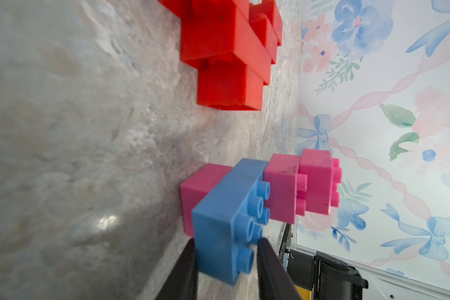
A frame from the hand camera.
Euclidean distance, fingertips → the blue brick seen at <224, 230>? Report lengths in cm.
2.9
